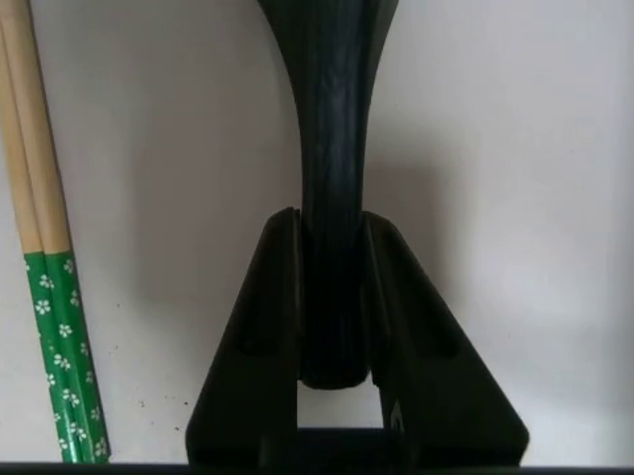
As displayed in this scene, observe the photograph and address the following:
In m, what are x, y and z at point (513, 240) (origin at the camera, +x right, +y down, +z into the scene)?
(0.067, 0.001, 0.149)

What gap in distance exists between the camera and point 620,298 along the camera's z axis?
0.154 metres

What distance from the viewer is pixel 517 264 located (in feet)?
0.496

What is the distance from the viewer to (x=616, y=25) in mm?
135

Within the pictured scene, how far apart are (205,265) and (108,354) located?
4.9 centimetres

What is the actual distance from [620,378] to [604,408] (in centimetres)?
1.3

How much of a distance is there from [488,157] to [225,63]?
9.2 centimetres

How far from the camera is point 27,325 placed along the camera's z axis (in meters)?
0.151

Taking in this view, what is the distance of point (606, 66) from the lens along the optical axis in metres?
0.138

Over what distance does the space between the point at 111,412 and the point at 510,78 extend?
0.182 meters

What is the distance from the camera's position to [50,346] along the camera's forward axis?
0.470 ft

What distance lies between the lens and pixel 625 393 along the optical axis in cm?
16.2

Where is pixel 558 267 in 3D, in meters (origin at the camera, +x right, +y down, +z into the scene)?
(0.083, 0.010, 0.152)

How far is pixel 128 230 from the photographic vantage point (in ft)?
0.493

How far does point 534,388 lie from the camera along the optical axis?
0.160 m

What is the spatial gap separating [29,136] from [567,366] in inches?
8.05

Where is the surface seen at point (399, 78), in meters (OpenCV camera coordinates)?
(0.026, -0.050, 0.137)

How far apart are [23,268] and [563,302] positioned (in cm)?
19.2
